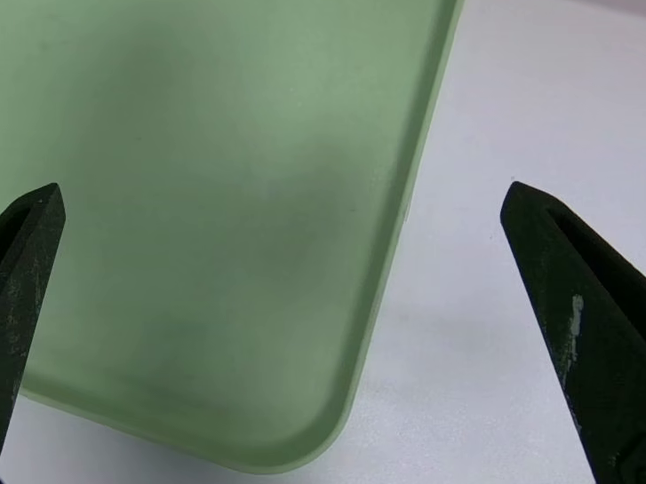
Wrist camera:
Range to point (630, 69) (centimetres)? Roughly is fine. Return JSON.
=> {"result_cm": 26}
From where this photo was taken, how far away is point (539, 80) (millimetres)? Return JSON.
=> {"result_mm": 260}
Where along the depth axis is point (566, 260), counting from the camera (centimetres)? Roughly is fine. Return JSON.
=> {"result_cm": 10}
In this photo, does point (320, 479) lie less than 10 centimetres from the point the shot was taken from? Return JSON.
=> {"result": false}
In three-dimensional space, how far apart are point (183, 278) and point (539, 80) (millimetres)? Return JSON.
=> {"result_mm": 173}
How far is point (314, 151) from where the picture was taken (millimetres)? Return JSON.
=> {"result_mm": 244}
